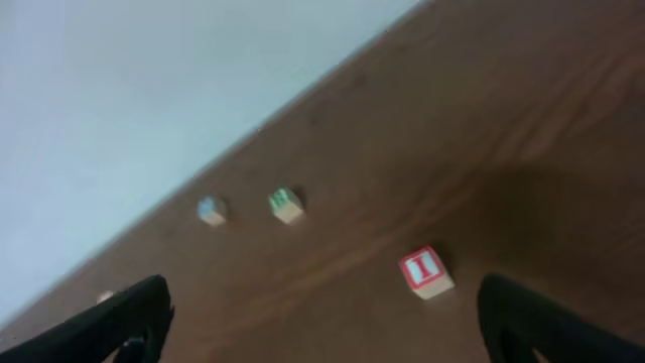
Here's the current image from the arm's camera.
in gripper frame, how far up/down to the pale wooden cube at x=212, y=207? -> 17.3 cm down
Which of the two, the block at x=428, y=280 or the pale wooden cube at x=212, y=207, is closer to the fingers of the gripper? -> The block
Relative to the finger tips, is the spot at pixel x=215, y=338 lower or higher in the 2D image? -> Lower
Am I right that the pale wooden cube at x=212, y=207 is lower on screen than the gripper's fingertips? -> No
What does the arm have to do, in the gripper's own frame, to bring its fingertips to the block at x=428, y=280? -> 8.9 cm right, 11.5 cm down, 13.8 cm forward
